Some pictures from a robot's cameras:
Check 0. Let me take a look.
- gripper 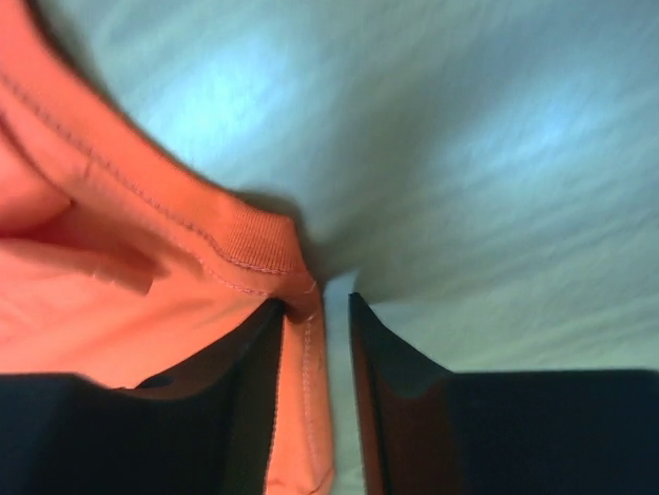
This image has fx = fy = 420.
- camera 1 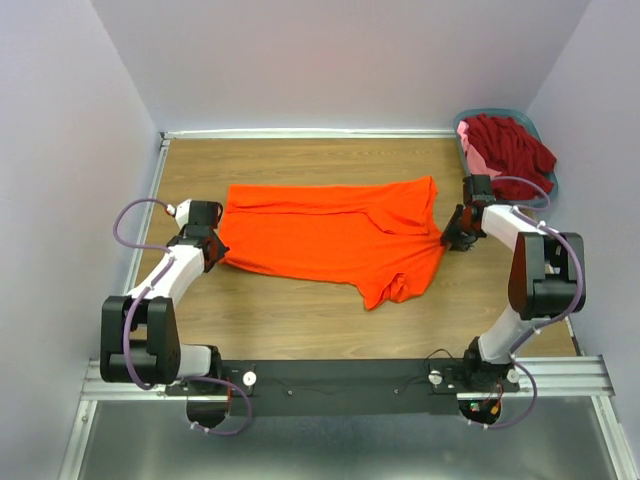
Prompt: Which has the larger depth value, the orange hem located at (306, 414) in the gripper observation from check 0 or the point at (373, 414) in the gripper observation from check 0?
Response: orange hem located at (306, 414) in the gripper observation from check 0

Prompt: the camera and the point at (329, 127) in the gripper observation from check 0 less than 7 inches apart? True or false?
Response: true

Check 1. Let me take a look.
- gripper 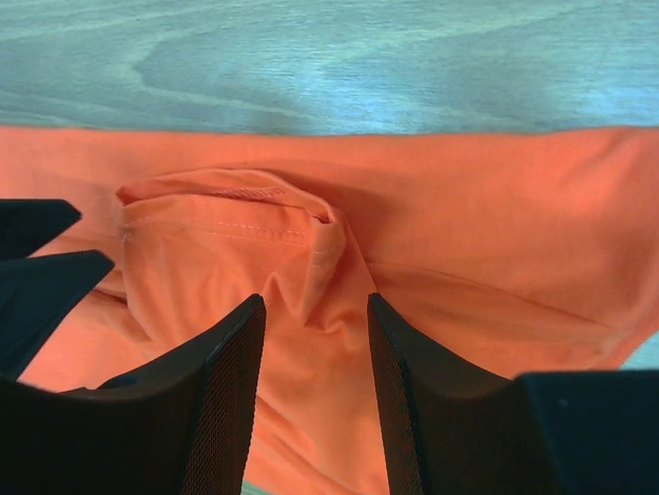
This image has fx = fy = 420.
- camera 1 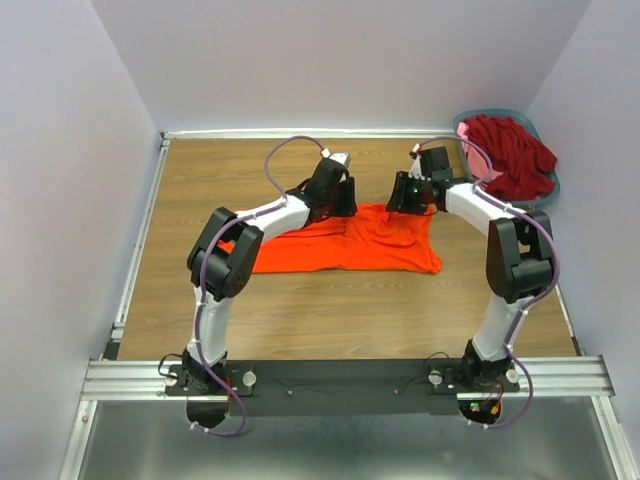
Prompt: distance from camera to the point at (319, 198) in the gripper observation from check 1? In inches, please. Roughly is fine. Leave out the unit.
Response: 7

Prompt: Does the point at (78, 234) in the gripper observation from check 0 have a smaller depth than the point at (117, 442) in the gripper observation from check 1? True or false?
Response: false

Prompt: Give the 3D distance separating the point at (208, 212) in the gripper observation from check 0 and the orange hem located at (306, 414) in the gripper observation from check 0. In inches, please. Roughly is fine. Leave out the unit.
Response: 4

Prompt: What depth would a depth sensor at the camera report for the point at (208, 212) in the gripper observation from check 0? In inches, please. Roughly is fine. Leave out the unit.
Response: 6

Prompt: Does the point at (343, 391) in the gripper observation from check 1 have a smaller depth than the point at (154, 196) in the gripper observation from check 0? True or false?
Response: false

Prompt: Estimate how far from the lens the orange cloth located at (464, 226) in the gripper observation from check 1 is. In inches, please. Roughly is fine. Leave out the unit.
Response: 7

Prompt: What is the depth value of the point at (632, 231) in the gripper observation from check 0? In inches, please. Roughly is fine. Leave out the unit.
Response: 5

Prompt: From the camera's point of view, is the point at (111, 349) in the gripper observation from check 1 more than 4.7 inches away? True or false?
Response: true

